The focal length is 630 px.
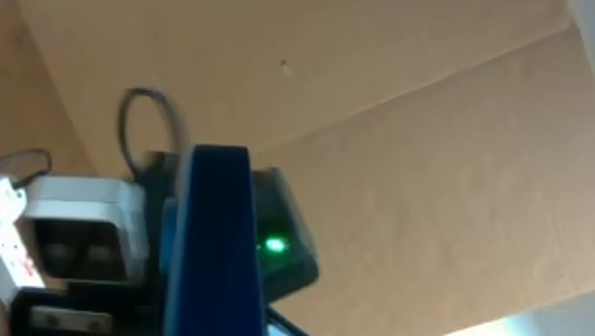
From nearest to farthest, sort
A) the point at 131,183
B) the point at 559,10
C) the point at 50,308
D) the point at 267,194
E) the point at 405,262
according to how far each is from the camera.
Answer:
the point at 131,183
the point at 50,308
the point at 267,194
the point at 559,10
the point at 405,262

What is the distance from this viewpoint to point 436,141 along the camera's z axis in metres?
1.005

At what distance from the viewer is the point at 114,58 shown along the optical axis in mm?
985

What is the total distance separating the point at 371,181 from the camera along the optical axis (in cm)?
101.9

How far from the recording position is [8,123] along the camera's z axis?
79.1 centimetres

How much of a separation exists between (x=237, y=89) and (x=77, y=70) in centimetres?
26.6

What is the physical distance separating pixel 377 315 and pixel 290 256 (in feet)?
2.480

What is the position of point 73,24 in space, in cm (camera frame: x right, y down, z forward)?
(-36.2, -23.4, 97.5)

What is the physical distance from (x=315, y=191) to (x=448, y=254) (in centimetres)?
23.4

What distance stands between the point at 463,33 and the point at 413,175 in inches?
8.78

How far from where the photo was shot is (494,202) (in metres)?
1.026

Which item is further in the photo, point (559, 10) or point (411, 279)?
point (411, 279)

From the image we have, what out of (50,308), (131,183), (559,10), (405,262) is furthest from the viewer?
(405,262)

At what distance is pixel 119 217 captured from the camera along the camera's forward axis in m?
0.236

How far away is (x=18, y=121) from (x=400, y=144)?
573 mm

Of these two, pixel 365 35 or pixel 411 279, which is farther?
pixel 411 279

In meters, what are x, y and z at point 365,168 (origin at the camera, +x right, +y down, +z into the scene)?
(0.103, 0.001, 1.014)

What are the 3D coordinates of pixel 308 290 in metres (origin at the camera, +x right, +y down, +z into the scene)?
(0.014, 0.206, 1.056)

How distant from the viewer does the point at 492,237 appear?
103.7 cm

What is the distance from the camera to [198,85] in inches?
39.00

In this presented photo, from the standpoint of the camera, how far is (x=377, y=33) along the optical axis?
97.2 cm

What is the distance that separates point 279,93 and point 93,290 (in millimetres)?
739

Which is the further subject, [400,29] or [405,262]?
[405,262]
